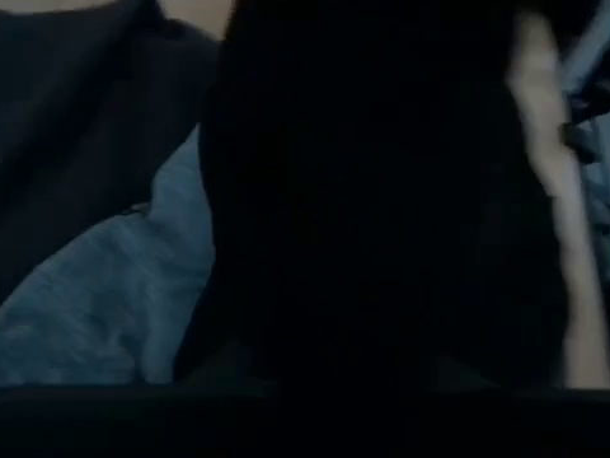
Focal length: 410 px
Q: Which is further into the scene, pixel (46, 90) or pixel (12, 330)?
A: Pixel (46, 90).
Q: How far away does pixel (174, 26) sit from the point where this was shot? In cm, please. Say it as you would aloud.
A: Nineteen centimetres.
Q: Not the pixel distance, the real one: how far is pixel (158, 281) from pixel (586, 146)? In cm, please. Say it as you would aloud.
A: Fifty centimetres.
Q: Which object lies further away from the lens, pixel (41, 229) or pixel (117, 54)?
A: Pixel (117, 54).
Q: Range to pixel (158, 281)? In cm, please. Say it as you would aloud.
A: Fourteen centimetres.
